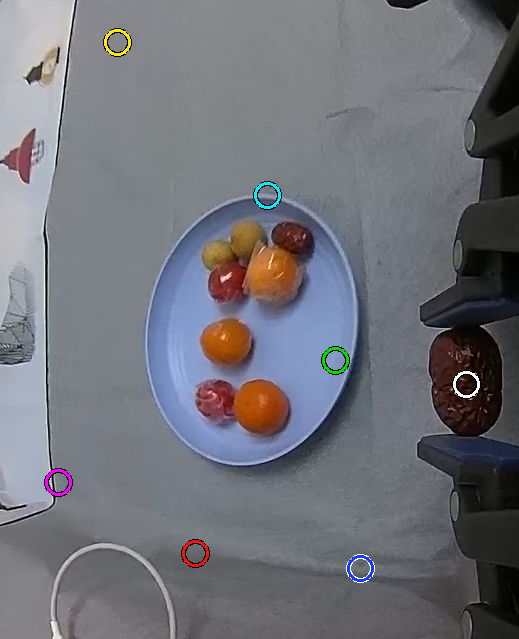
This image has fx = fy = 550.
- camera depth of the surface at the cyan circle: 398 mm
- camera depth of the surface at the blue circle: 342 mm
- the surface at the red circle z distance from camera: 415 mm
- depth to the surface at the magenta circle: 575 mm
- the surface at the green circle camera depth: 374 mm
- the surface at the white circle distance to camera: 129 mm
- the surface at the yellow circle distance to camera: 595 mm
